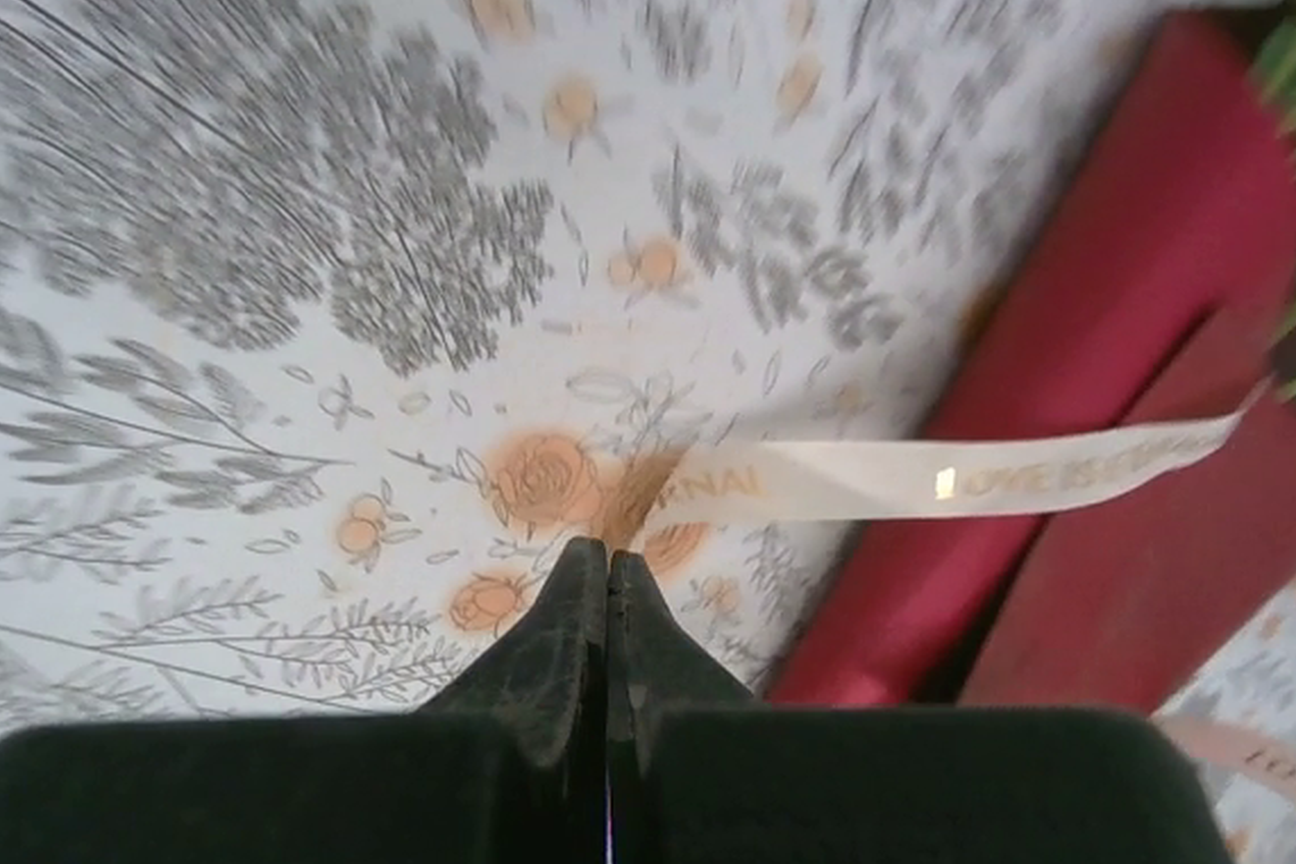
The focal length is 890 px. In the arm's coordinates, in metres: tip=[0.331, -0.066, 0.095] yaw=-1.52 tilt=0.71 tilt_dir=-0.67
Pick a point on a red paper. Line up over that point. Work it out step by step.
Red paper: pixel (1181, 223)
Where the gripper would land: (428, 412)
Gap right in the picture ~ 0.212 m
Gap up in the picture ~ 0.041 m
Picture right, in the arm's axes = (cos(yaw), sin(yaw)) = (cos(-1.52), sin(-1.52)) = (0.051, -0.999)
Picture up, in the arm's axes = (-sin(yaw), cos(yaw)) = (0.999, 0.051)
Move = gap right * picture right + gap up * picture up = 0.212 * (0.051, -0.999) + 0.041 * (0.999, 0.051) = (0.052, -0.210) m
New position = tip + move = (0.331, -0.066) + (0.052, -0.210) = (0.383, -0.276) m
Length of the move = sqrt(0.052**2 + (-0.210)**2) = 0.216 m
Lined up before the move (within 0.02 m)? 0.216 >= 0.02, so no
